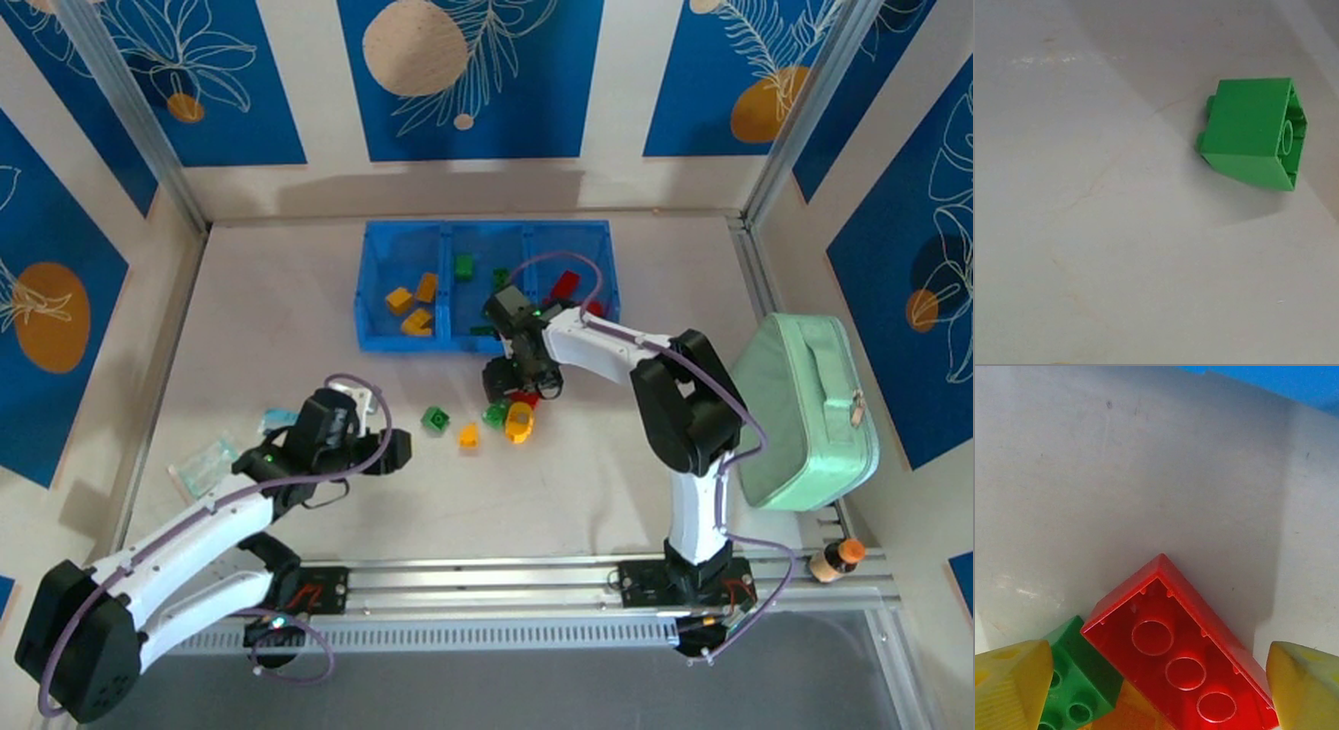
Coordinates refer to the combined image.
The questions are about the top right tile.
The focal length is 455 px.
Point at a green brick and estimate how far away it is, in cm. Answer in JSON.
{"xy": [1252, 132], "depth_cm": 15.9}
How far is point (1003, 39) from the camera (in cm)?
15.5
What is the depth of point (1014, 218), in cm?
14.7
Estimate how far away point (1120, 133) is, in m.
0.166
